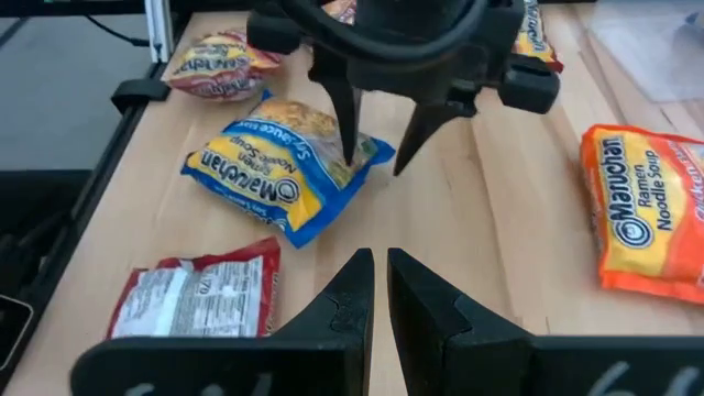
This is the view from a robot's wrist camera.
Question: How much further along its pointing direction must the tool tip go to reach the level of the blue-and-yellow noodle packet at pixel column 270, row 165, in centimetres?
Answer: 16.8cm

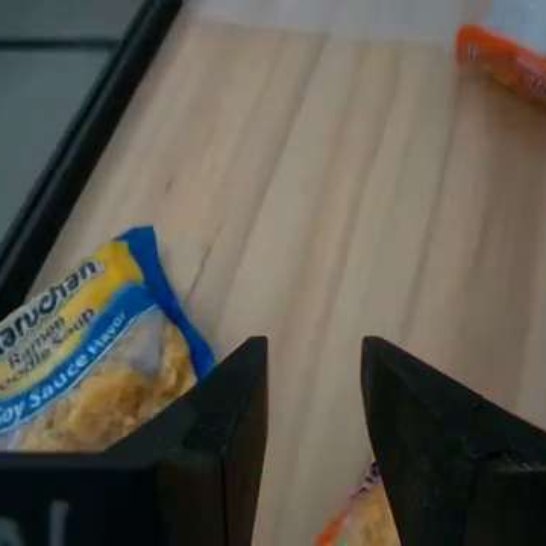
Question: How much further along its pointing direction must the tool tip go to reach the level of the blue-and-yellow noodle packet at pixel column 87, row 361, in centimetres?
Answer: 11.2cm

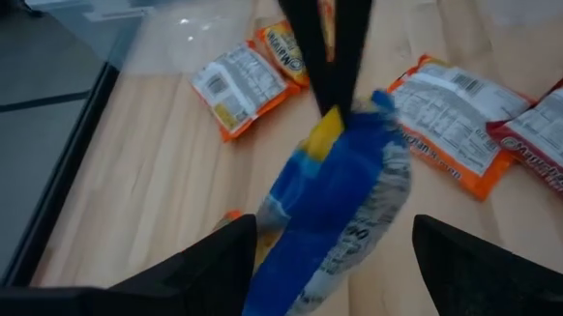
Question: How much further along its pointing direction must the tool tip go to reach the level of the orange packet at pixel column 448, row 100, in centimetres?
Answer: 22.7cm

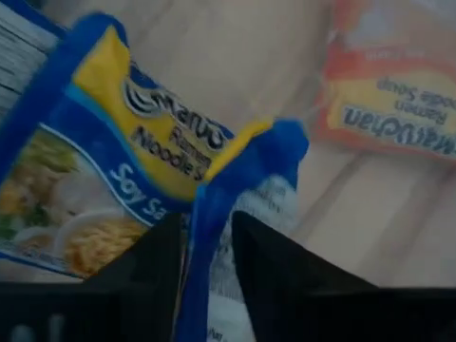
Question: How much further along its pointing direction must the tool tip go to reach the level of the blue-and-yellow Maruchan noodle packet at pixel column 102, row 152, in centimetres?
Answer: 3.4cm

